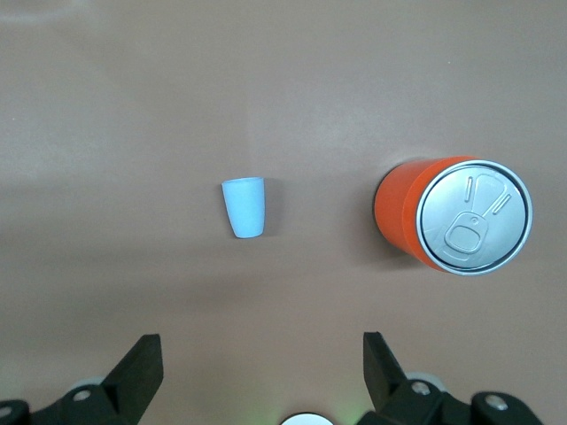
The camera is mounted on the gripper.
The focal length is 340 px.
the light-blue cup at (x=243, y=194) - width: 6.9 centimeters
the light-blue cup at (x=243, y=194) max extent: 11.3 centimeters
